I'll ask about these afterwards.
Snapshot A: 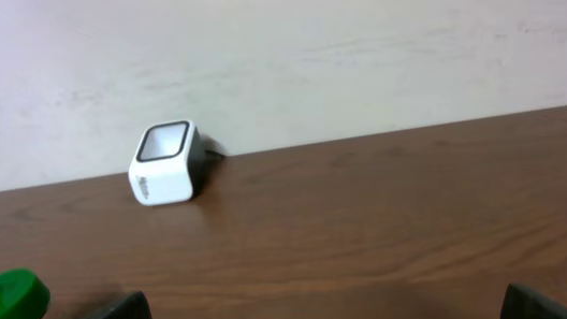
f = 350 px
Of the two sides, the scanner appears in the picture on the left.
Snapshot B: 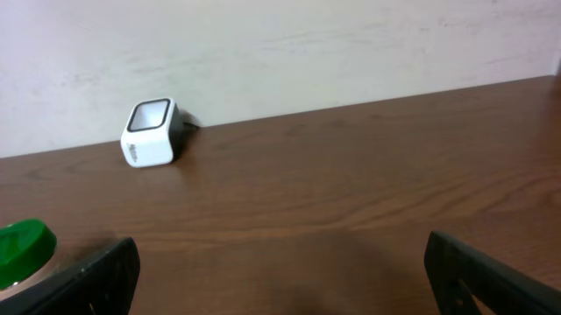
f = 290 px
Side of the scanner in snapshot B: left.
